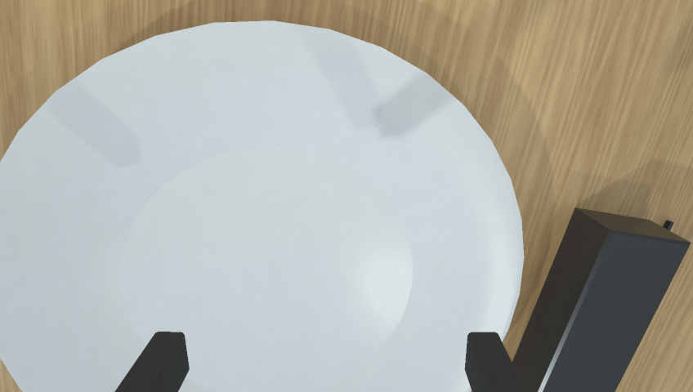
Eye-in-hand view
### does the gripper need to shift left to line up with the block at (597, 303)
Nope

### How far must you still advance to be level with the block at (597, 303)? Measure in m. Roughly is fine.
Around 0.08m to go.

